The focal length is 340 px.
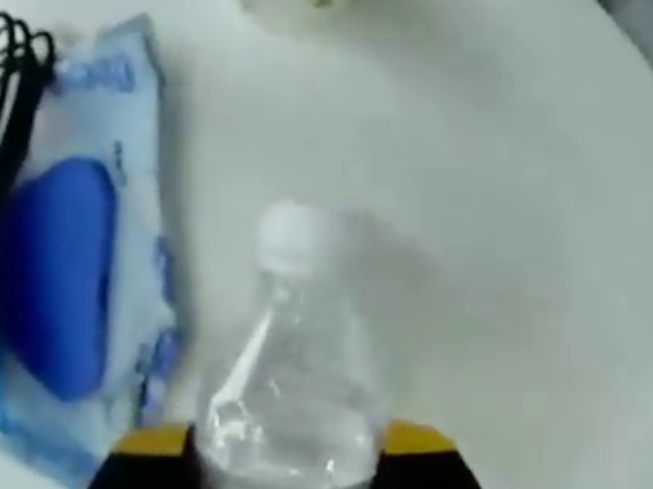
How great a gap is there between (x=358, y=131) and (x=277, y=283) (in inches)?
2.51

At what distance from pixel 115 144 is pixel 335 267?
0.326 feet

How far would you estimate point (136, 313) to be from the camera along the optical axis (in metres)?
0.116

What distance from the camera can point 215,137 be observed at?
12.3cm

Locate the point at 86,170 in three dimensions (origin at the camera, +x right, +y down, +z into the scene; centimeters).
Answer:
(-9.6, -3.4, 11.3)

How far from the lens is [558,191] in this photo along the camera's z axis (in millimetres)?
124

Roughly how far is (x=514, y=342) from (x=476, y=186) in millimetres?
65

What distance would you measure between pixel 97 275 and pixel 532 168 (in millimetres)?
183

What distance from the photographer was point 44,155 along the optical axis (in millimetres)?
115

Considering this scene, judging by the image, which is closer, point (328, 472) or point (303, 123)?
point (328, 472)

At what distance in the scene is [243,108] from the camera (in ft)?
0.405

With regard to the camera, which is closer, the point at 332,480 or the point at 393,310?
the point at 332,480

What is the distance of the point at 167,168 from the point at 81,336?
79 millimetres

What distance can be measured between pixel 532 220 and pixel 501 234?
17 millimetres

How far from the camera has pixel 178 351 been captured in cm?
12.1

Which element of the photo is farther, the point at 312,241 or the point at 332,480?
the point at 312,241

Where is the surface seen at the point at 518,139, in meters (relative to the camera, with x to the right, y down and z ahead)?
(0.082, -0.045, 0.124)

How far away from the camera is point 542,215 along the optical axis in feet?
0.407

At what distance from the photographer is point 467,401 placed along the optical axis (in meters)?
0.123

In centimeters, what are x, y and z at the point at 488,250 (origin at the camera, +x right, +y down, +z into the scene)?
(6.4, 0.1, 12.4)

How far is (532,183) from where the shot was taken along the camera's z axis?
12.4cm
